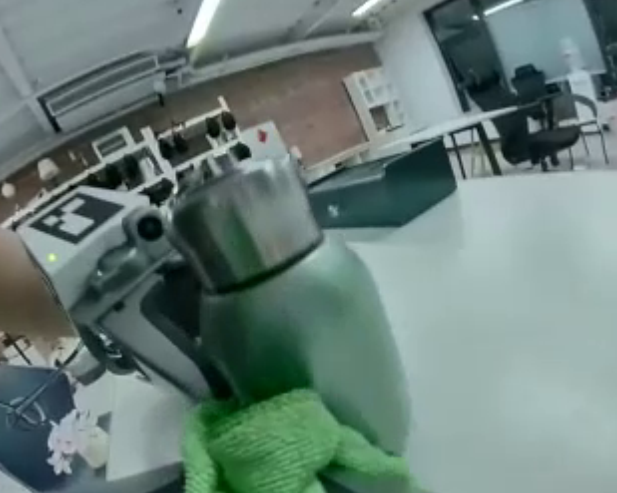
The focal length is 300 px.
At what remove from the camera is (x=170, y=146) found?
3233 millimetres

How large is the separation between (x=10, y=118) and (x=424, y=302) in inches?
163.25

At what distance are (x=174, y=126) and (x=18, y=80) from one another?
170.3 cm

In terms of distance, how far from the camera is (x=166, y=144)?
10.528 feet

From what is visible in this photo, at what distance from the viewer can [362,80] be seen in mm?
5171

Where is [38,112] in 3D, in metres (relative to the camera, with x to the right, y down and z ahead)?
(-2.702, -1.580, 2.398)

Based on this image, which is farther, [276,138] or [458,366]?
[276,138]

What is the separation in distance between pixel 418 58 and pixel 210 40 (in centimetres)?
348.7

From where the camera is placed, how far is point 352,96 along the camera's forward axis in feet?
16.826

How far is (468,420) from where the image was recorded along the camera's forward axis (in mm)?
119

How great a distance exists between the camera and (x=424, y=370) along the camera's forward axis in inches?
6.39

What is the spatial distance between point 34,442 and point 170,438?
85.9cm

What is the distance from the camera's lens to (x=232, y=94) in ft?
13.570

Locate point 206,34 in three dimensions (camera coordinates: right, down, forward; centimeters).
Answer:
(-116.9, -274.9, 345.9)

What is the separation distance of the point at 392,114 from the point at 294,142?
2.120 metres

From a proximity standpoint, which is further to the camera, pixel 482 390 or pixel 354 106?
pixel 354 106

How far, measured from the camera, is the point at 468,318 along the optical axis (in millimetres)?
190

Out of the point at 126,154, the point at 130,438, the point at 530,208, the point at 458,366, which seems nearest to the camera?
the point at 458,366

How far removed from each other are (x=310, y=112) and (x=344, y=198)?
480.7 cm

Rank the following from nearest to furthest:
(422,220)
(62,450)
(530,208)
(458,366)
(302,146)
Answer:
(458,366) < (530,208) < (422,220) < (62,450) < (302,146)

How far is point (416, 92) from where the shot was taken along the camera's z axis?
5.421 meters

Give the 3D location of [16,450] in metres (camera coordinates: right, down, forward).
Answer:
(-0.804, 0.530, 0.470)

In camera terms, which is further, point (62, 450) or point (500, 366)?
point (62, 450)
